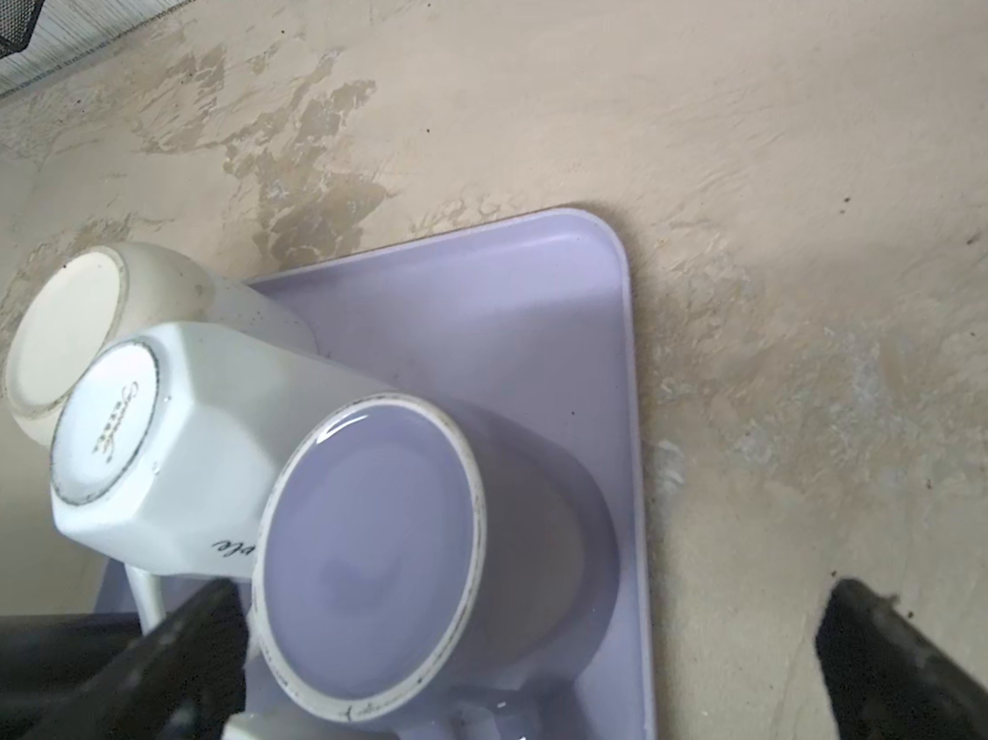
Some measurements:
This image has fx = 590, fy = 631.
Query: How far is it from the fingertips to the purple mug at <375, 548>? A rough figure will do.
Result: 0.07 meters
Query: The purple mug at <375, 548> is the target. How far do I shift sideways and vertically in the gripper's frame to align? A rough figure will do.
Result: 0.04 meters to the left, 0.04 meters down
